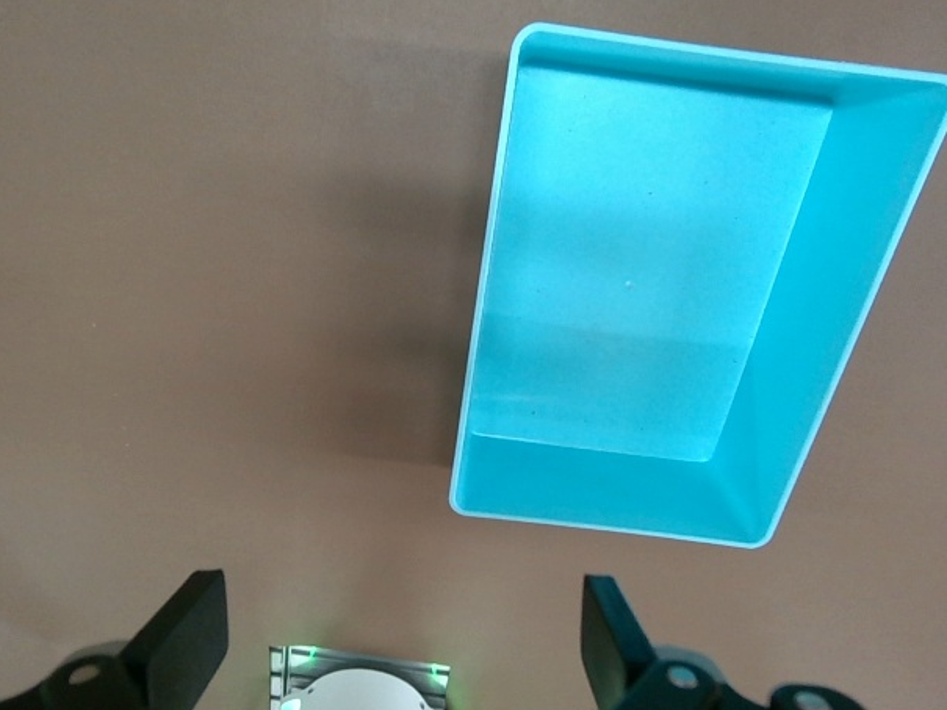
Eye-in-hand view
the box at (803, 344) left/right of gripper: Right.
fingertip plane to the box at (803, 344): 27 cm.
